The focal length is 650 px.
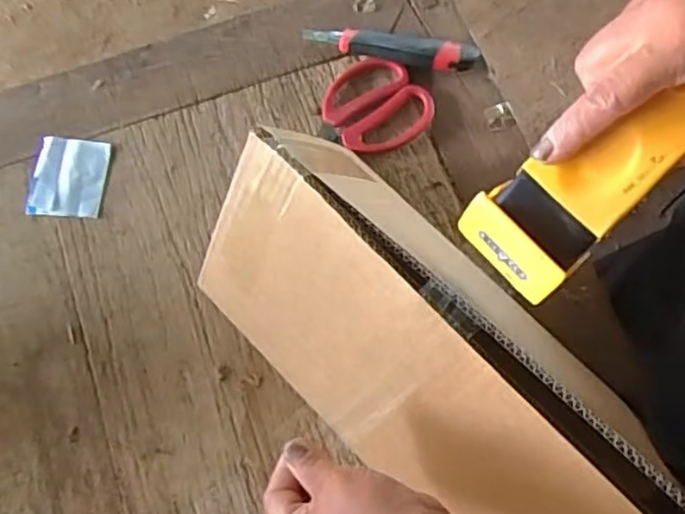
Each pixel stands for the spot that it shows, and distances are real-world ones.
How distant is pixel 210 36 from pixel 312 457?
1.452ft

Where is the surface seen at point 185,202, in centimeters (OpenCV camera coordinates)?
(-14.8, -5.2, 61.1)

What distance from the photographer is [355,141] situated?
62.2cm

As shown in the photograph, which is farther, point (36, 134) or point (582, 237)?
point (36, 134)

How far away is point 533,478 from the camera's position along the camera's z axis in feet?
1.341

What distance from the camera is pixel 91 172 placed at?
61.2 centimetres

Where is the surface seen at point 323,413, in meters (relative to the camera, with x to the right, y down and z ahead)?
(-0.016, 0.132, 0.546)

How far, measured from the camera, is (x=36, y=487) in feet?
1.752

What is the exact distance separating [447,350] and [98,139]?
40.9cm

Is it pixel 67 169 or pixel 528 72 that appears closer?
pixel 67 169

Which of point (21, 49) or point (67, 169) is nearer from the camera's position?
point (67, 169)

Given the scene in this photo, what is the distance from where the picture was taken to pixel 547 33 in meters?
1.419

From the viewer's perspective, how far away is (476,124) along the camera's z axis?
0.638m

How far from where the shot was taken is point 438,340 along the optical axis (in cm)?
40.6

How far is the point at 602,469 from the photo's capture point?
0.371 metres

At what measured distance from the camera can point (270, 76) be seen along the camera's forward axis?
0.653 m

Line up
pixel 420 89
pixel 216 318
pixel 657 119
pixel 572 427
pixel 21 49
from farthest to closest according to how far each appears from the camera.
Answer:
pixel 21 49
pixel 420 89
pixel 216 318
pixel 572 427
pixel 657 119

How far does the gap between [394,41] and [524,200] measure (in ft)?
1.124

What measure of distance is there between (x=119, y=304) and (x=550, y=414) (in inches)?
15.09

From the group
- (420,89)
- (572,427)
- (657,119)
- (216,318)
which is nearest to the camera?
(657,119)

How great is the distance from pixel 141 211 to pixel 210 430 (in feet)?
0.700

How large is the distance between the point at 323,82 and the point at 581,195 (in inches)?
14.69

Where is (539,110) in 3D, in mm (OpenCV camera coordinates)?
(395, -293, 1295)
